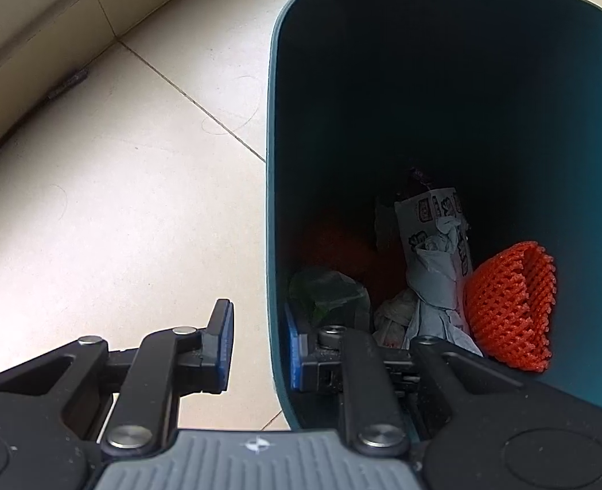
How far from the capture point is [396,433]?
6.7cm

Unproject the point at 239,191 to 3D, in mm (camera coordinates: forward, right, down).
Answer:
(469, -68, -59)

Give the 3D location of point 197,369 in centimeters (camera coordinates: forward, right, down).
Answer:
(10.0, -2.5, 3.1)

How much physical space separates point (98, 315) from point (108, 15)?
0.404 metres

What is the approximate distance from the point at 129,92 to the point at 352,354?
1.707 ft

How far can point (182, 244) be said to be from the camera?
449mm

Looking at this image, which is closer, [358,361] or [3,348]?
[358,361]

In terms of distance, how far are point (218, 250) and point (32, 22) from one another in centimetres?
37.3

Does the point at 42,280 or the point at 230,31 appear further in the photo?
the point at 230,31

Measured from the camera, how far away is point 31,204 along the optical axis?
0.450m

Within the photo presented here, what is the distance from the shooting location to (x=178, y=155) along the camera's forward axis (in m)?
0.479

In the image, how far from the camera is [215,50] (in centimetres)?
51.5

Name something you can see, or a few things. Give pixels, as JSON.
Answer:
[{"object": "clear green-tinted plastic bag", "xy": [326, 297]}, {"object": "orange foam fruit net", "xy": [513, 307]}]

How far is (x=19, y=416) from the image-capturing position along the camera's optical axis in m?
0.060

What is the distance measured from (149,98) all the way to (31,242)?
235 mm

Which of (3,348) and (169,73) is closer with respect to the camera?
(3,348)

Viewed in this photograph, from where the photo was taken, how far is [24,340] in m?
0.401
